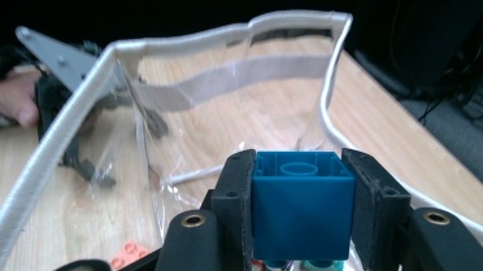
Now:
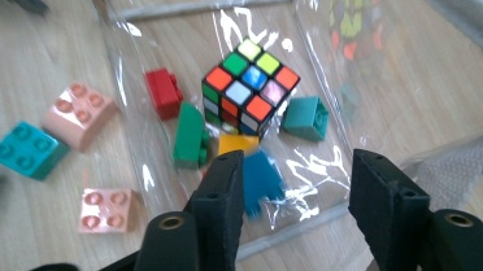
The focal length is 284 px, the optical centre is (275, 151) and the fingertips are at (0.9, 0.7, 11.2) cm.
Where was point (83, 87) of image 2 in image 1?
[134, 245]
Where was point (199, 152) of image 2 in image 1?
out of view
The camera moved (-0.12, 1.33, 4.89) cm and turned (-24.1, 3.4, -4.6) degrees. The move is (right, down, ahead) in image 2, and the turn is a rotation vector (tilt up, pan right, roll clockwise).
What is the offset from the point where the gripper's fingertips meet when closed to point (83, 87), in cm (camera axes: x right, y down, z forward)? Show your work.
Match in image 1: (134, 245)
Lens distortion: small
With the camera's turn undone = (134, 245) rotated by (24.1, -3.4, 4.6) degrees = (116, 111)
Disparity in x = 116 - 83 = 33 px
Pixels from centre = 116 - 275 = -159 px
Depth = (focal length × move right - pixels from centre × move ahead) / disparity = (284 × (-0.12) - (-159) × 4.89) / 33 = (-34.08 - (-777.51)) / 33 = 743.43 / 33 = 22.5 cm
Right of the camera ≈ -15.3 cm
Down from the camera ≈ -5.2 cm
Offset = (right, down, depth) - fingertips = (-15.3, -5.2, 22.5) - (0.9, 0.7, 11.2) = (-16.2, -5.9, 11.3) cm
Is that point where the fingertips would close? no
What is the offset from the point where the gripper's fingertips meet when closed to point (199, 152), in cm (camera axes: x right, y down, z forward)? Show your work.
Match in image 1: out of view, so can't triangulate
Estimated depth ≈ 21.8 cm
Right of the camera = (x - centre x) × depth / focal length = (199 - 275) × 21.8 / 284 = -5.8 cm
Down from the camera = (y - centre y) × depth / focal length = (152 - 151) × 21.8 / 284 = 0.1 cm
Offset = (right, down, depth) - fingertips = (-5.8, 0.1, 21.8) - (0.9, 0.7, 11.2) = (-6.7, -0.6, 10.6) cm
Is that point where the fingertips would close? no
